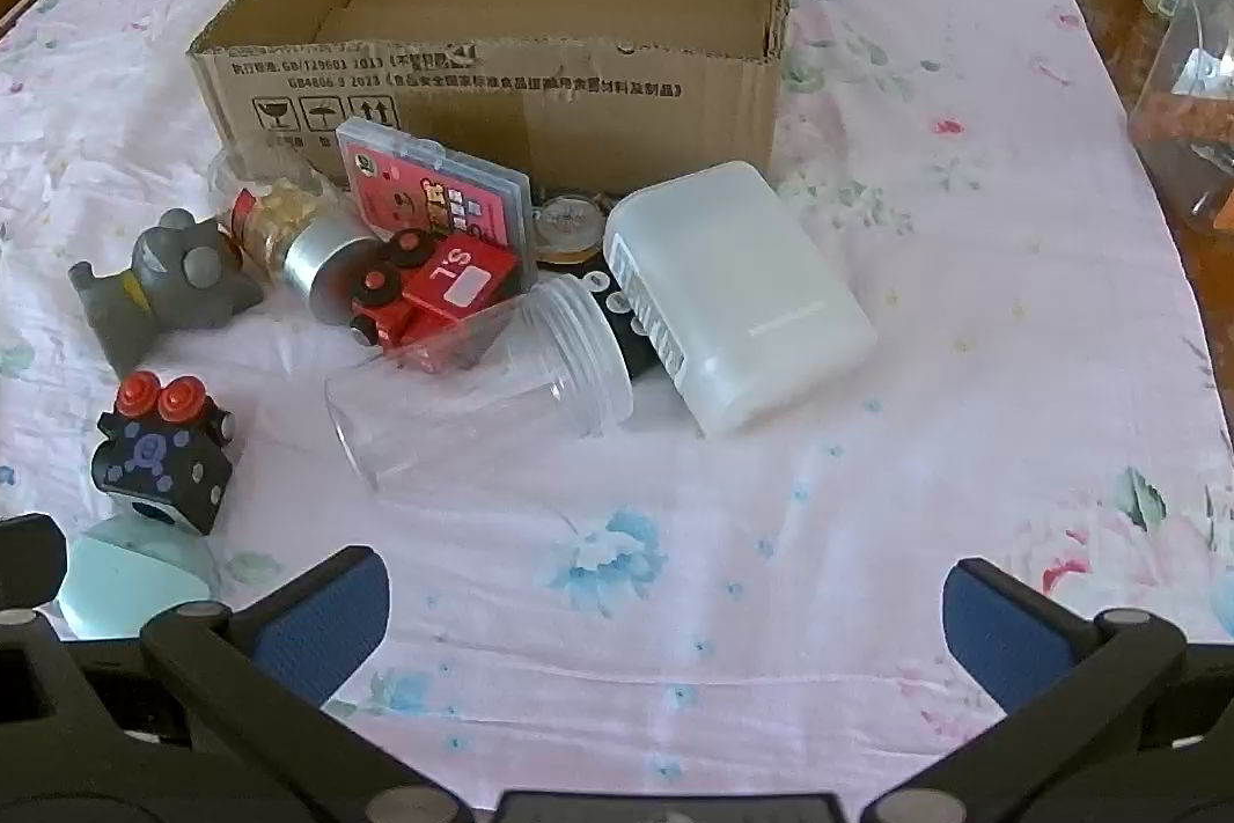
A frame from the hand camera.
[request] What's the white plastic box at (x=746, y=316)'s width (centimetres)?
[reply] 6.5 centimetres.
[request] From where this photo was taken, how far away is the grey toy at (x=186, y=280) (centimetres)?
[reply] 29.6 centimetres.
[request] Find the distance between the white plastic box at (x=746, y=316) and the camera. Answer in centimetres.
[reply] 28.0 centimetres.
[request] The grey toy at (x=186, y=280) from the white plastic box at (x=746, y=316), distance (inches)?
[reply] 8.4 inches.
